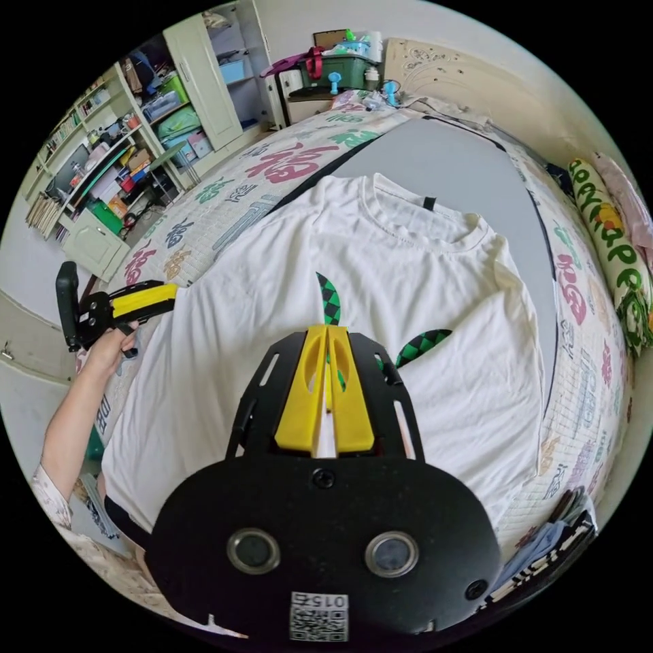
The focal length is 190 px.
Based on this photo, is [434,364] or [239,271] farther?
[239,271]

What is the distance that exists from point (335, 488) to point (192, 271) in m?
0.436

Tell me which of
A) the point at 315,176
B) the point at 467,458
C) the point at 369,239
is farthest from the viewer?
the point at 315,176

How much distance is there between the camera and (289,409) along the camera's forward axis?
0.231ft

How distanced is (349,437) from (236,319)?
256 mm

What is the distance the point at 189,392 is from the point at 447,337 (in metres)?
0.371

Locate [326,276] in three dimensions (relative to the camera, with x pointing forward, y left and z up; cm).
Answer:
(27.1, -0.5, 8.1)

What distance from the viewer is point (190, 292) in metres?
0.308

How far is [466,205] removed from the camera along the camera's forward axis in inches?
11.65

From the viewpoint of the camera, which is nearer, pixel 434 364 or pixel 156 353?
pixel 434 364

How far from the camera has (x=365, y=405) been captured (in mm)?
72

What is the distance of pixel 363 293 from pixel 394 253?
0.088 meters

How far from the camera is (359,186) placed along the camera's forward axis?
1.047 ft

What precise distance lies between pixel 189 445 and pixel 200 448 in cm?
2.4

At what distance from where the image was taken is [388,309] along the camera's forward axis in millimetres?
242

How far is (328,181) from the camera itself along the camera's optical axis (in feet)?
1.093

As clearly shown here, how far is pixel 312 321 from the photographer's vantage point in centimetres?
25.0

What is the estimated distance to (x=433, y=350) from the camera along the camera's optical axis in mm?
208

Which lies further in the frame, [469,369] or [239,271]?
[239,271]

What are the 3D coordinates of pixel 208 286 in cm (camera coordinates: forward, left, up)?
(30.2, 20.3, 8.1)

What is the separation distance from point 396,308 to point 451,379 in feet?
0.373

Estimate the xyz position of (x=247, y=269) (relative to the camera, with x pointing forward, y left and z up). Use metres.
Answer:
(0.298, 0.126, 0.104)

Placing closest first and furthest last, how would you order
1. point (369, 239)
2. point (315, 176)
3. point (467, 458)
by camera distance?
point (467, 458) → point (369, 239) → point (315, 176)
